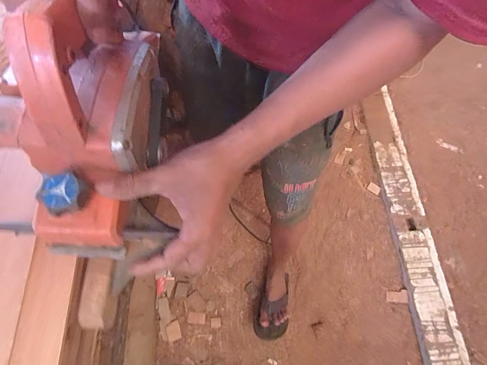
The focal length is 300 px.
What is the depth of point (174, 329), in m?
0.99
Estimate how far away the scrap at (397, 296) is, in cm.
104.2
